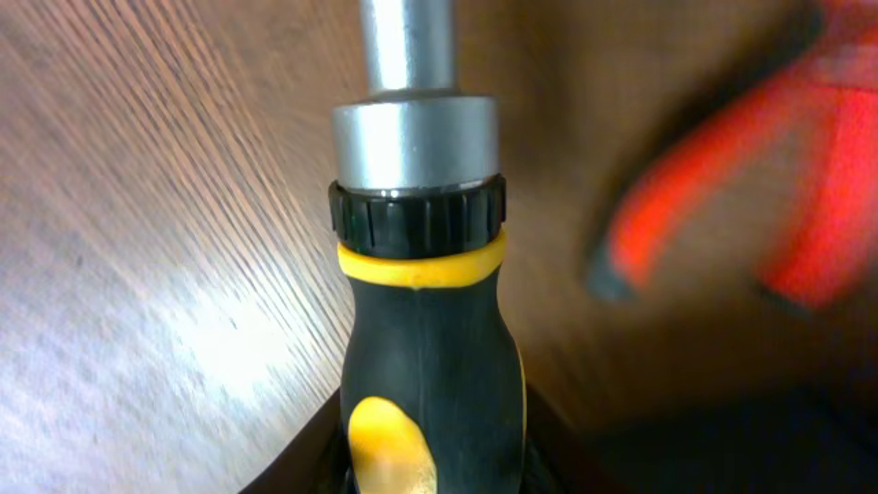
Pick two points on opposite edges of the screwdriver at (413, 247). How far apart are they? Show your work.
Physical size ≈ 2.5 cm
Opposite edges: (338, 252), (504, 243)
Apparent size = √((504 - 338)² + (252 - 243)²) = 166 px
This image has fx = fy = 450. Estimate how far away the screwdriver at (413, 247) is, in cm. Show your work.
Depth = focal length · physical size / apparent size = 450 · 2.5 / 166 = 6.8 cm
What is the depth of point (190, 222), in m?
0.107
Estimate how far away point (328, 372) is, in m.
0.141
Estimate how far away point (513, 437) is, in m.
0.071
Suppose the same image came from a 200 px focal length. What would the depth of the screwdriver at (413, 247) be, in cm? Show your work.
Depth = focal length · physical size / apparent size = 200 · 2.5 / 166 = 3.0 cm
